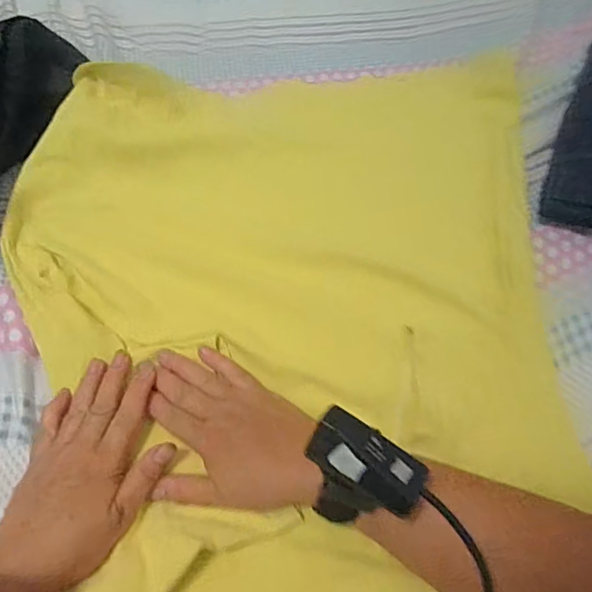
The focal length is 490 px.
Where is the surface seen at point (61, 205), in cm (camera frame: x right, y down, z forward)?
(-20.0, -7.7, 44.4)

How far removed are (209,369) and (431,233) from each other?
0.746 ft

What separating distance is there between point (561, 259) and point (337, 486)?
0.30m

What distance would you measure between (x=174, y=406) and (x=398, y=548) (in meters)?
0.19

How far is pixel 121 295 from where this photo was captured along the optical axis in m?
0.42

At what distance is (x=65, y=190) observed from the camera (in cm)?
44.9

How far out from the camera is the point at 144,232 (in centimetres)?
44.7

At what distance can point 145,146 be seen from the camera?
0.47 metres

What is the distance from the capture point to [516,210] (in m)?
0.43

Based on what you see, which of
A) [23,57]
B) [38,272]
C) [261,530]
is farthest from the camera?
[23,57]

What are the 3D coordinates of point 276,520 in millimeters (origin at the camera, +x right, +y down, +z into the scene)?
(-12, 152, 330)

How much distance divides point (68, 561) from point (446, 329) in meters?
0.30

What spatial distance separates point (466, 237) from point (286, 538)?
28.6cm

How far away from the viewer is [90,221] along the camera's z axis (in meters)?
0.44

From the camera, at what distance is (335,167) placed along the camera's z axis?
48.5 cm

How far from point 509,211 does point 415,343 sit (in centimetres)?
15.3

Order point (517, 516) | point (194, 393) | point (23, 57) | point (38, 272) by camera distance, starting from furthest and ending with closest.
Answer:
point (23, 57) > point (38, 272) > point (194, 393) > point (517, 516)

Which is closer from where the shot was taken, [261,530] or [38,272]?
[261,530]

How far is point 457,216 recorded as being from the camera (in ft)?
1.45

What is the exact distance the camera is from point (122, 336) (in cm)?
40.9

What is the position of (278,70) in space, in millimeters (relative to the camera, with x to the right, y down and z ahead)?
(-17, -253, 567)

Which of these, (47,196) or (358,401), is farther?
(47,196)
